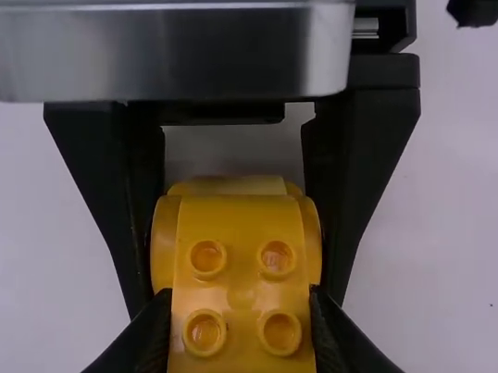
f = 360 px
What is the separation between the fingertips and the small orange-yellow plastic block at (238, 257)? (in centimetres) The small orange-yellow plastic block at (238, 257) is 1.7 centimetres away.
